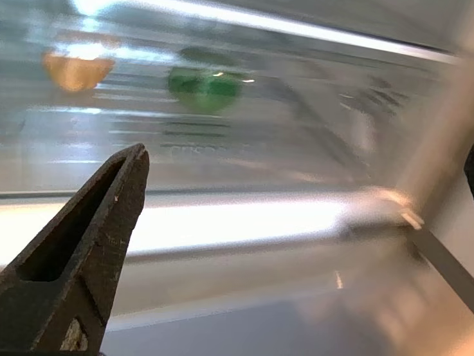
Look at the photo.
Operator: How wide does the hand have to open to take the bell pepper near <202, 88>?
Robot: The span of the bell pepper near <202, 88> from edge to edge is 5.9 cm.
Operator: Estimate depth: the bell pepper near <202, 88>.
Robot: The bell pepper near <202, 88> sits 33.6 cm from the camera.
